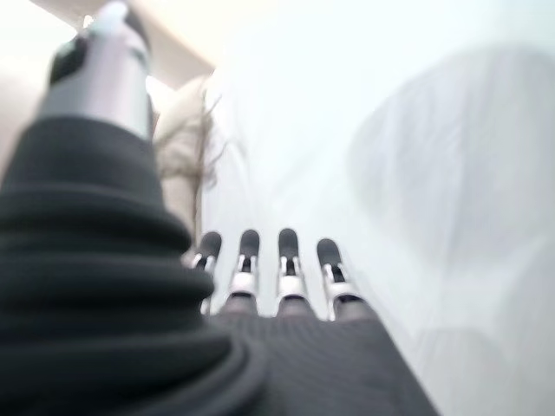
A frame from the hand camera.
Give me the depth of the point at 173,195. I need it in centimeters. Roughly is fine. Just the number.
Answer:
83
